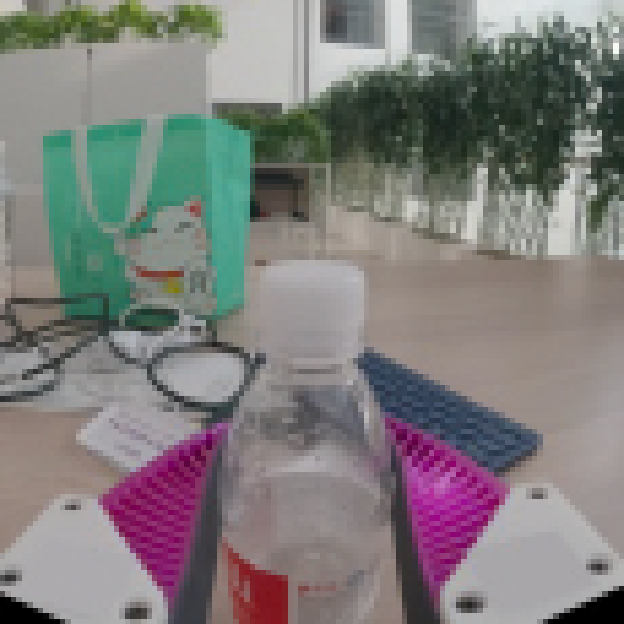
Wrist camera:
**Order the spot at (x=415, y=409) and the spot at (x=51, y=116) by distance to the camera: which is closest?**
The spot at (x=415, y=409).

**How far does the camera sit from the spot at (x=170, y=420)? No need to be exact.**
34 centimetres.

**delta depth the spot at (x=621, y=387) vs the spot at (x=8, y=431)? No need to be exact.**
10 centimetres.

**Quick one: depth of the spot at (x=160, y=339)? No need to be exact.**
46 centimetres.

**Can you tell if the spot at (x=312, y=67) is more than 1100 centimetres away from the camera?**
Nope.

